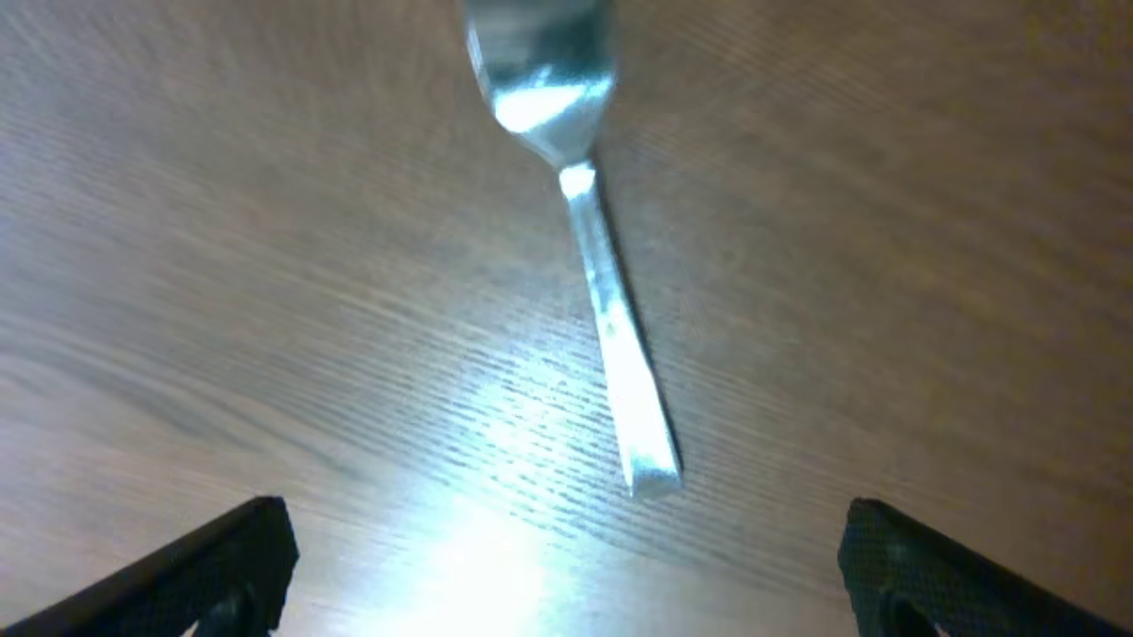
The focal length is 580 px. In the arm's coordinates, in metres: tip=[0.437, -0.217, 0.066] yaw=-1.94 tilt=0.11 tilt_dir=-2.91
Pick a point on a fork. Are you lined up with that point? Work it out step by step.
Fork: pixel (540, 41)
Going straight down, the gripper lands at: (546, 313)
Error right in the picture ≈ 0.000 m
Error up in the picture ≈ 0.067 m
Picture right, in the arm's axes = (cos(yaw), sin(yaw)) = (cos(-1.94), sin(-1.94)) = (-0.361, -0.933)
Picture up, in the arm's axes = (-sin(yaw), cos(yaw)) = (0.933, -0.361)
Move = error right × picture right + error up × picture up = 0.000 × (-0.361, -0.933) + 0.067 × (0.933, -0.361) = (0.063, -0.024) m
New position = tip + move = (0.437, -0.217) + (0.063, -0.024) = (0.500, -0.241) m
Length of the move = √(0.063² + (-0.024)²) = 0.067 m
Lined up (within 0.02 m)? 0.067 ≥ 0.02, so no
